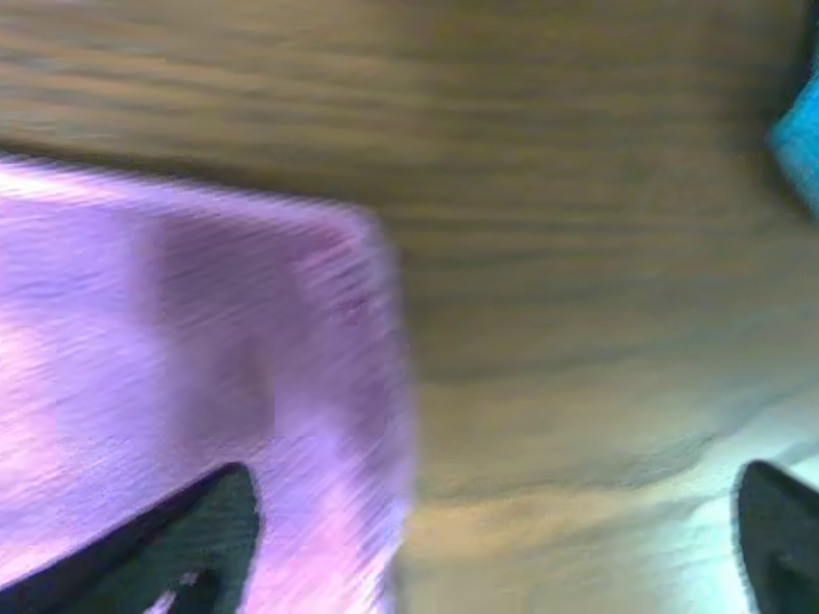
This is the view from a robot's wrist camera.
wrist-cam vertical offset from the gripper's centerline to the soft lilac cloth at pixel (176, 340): 1.7 cm up.
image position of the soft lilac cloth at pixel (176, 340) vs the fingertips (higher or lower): Higher.
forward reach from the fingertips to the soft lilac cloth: 2.8 cm.
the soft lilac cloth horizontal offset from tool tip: 6.4 cm to the left.
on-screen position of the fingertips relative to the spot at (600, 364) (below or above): Below.
